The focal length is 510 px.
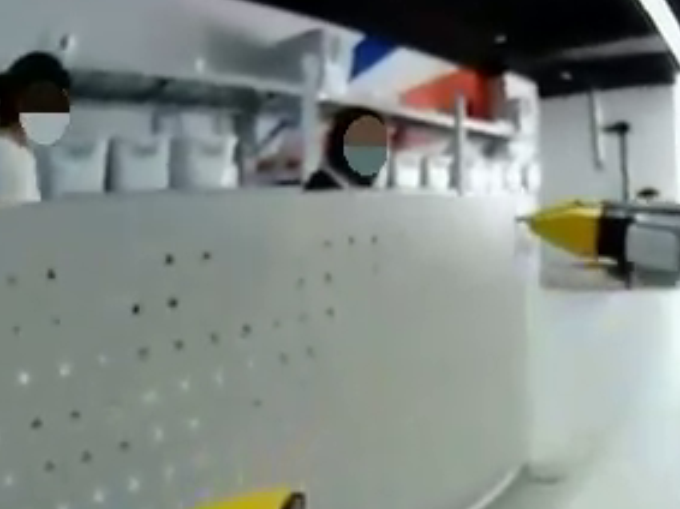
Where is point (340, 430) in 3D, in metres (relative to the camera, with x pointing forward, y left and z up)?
(0.398, 0.005, -0.141)

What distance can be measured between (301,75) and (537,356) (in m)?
2.356

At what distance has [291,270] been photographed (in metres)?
0.369

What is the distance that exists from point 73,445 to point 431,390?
0.337m

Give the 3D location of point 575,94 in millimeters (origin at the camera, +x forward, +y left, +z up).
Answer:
(5006, -2507, 1794)

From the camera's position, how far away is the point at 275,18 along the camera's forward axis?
316.5cm

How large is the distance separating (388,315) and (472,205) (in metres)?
0.165

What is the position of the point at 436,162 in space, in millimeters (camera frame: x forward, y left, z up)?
(3800, -715, 703)

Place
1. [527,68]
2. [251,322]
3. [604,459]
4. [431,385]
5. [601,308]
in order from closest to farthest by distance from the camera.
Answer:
[251,322] → [431,385] → [604,459] → [601,308] → [527,68]

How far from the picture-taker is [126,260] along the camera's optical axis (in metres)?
0.285

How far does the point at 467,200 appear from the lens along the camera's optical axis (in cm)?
51.7

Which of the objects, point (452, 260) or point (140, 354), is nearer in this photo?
point (140, 354)

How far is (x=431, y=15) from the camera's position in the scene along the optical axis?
3.824 meters

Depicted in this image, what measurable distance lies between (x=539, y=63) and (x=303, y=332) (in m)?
5.459

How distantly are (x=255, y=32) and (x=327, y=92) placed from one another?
27.42 inches

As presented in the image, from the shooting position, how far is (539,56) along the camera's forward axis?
4.791 meters

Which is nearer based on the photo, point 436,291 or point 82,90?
point 436,291

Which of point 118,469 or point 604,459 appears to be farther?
point 604,459

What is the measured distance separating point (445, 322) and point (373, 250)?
12.5cm

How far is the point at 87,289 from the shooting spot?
0.880 ft

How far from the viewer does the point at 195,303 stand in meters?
0.317

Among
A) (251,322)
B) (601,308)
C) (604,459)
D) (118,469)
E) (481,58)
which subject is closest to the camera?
(118,469)

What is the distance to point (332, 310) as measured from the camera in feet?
1.299
